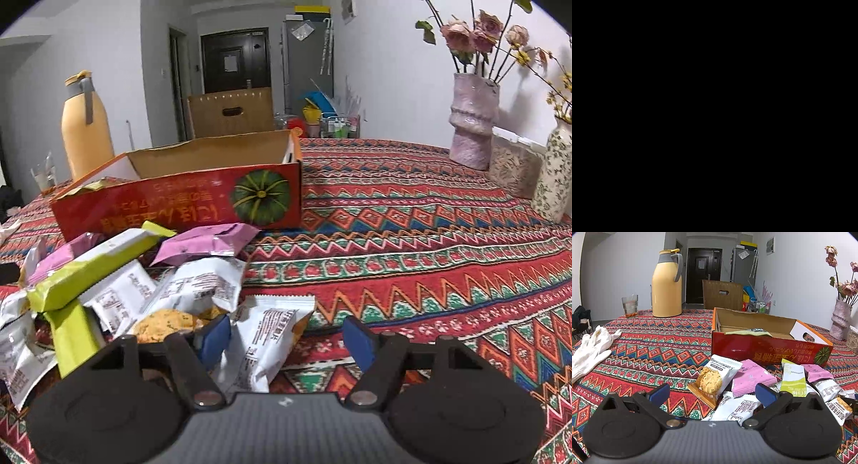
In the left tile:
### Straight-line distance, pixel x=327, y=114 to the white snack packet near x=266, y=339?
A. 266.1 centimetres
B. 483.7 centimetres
A

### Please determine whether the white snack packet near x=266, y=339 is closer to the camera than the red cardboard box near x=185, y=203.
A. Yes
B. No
A

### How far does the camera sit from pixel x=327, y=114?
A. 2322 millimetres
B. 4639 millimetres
A

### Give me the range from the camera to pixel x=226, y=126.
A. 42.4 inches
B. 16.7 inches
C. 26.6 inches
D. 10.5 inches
A

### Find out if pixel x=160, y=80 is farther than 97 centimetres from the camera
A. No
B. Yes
B

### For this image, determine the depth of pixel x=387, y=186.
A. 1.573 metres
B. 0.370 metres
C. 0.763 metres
B

